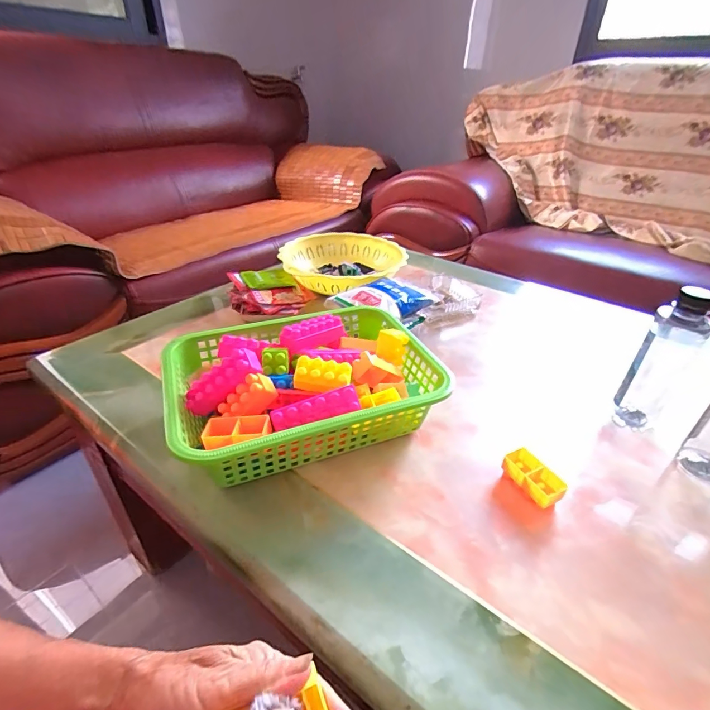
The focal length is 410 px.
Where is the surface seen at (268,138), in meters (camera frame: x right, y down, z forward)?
(-0.473, -1.189, 2.235)

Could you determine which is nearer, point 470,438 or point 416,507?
point 416,507

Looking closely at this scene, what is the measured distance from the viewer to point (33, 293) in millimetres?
905

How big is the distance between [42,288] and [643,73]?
199.1 centimetres

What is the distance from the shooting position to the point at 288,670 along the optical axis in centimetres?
23.9

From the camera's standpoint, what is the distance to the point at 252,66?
1847 millimetres

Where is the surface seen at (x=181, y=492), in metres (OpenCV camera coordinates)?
(-0.177, 0.139, 0.415)

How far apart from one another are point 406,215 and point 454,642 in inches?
53.60

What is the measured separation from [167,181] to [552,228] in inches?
57.22

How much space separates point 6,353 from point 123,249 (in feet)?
1.461

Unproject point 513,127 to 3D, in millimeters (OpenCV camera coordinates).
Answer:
(671, -965, 1730)

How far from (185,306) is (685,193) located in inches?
63.56

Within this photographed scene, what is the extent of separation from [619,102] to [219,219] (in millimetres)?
1544

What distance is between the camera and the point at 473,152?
1866mm

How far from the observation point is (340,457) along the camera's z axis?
453 millimetres

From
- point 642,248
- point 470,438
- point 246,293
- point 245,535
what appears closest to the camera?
point 245,535

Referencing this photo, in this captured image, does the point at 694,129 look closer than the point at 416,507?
No

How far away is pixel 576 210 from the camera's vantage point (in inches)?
58.35

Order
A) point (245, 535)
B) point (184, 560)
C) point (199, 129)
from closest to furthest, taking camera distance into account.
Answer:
1. point (245, 535)
2. point (184, 560)
3. point (199, 129)

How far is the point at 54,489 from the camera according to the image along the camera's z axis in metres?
0.986

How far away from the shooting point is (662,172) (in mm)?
1403

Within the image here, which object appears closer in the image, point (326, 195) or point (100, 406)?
point (100, 406)

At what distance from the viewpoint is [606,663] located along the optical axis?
301mm
